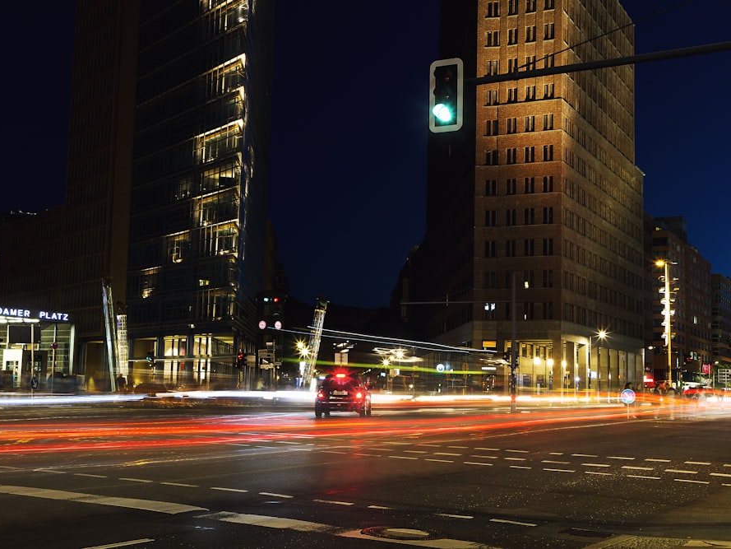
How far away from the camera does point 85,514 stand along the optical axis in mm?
9689

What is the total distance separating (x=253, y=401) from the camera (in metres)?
49.3

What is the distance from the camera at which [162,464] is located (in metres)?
14.9

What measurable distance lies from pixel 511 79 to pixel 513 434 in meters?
12.6

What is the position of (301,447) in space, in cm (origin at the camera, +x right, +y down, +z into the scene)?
(-135, 363, 1901)

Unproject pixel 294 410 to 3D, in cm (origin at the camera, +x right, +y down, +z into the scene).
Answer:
(-305, 586, 3912)

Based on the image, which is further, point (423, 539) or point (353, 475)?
point (353, 475)

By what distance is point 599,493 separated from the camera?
1230 cm

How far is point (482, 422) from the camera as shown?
1231 inches

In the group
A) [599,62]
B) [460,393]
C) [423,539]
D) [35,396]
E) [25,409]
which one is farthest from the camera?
[460,393]

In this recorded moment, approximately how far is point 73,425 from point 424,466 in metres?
13.2

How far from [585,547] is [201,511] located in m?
4.20

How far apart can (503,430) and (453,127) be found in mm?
14685

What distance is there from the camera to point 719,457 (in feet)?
60.4

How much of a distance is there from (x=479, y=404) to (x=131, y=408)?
2392 cm

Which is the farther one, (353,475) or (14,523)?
(353,475)

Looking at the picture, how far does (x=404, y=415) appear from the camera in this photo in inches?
1418

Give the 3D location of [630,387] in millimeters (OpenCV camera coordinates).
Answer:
(13072, 5563, 44422)

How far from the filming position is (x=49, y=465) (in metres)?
14.5

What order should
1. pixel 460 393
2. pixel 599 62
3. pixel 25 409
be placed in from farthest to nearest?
pixel 460 393
pixel 25 409
pixel 599 62

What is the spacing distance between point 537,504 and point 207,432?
1369 cm

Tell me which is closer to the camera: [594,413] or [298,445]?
[298,445]

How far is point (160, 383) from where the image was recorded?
5903cm
